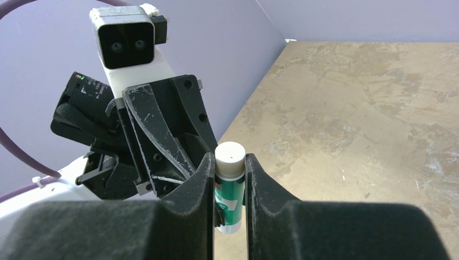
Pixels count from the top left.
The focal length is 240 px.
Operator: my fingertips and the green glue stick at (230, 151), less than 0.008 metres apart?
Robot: no
